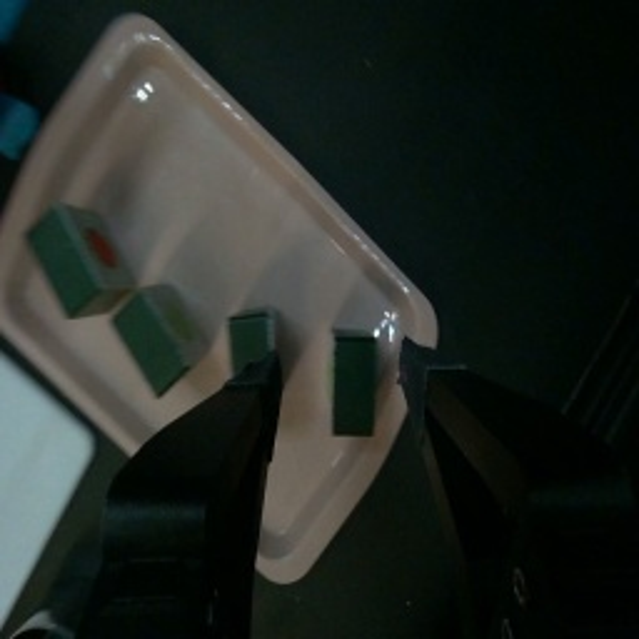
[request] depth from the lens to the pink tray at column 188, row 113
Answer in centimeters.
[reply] approx. 20.6 cm
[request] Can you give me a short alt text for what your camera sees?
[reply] Two dark gripper fingers reach over a pale pink tray with four small green boxes or blocks on it, against a dark surface.
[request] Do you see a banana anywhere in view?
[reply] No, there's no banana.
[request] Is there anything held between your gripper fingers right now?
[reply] Nothing appears to be gripped; the fingers are open, with a green block visible in the gap between them.
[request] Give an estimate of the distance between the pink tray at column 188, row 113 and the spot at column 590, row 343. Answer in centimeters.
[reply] approx. 24.2 cm
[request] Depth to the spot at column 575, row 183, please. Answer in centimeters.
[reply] approx. 21.4 cm
